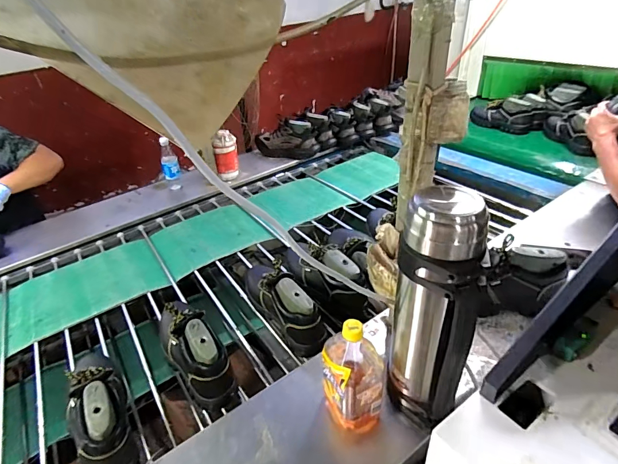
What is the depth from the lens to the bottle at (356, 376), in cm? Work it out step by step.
Opposite edges: (351, 318), (356, 432)
Actual size across the line of sight ≈ 18.8 cm
Size in pixels = √((356 - 351)² + (432 - 318)²) = 114 px
Focal length ≈ 380 px
Distance = focal length · actual size / size in pixels = 380 · 18.8 / 114 = 62.7 cm
